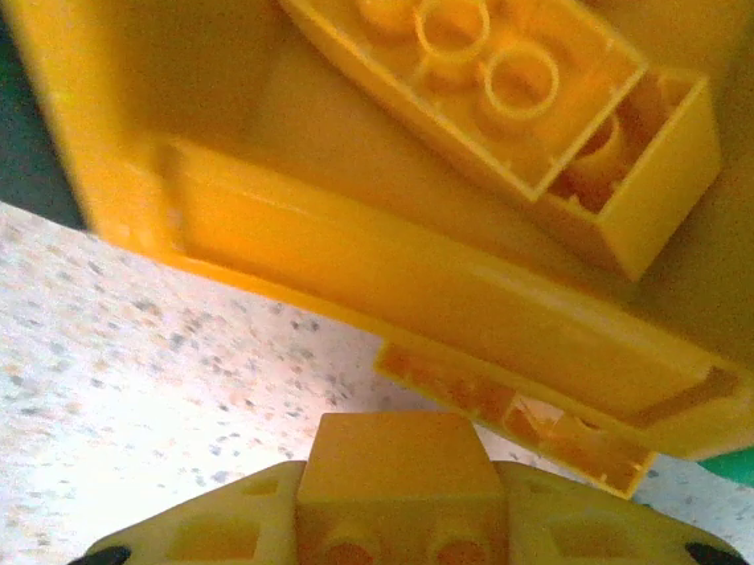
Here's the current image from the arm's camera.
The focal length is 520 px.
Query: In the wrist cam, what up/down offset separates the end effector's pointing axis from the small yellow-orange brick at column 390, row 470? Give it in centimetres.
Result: up: 1.3
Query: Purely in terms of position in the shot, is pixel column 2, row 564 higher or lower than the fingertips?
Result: lower
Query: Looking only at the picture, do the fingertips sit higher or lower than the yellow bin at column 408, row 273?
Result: lower
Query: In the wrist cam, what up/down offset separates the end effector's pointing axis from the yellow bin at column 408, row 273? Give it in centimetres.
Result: up: 4.0
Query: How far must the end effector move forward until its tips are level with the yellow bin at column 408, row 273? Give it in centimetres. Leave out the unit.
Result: 0.5
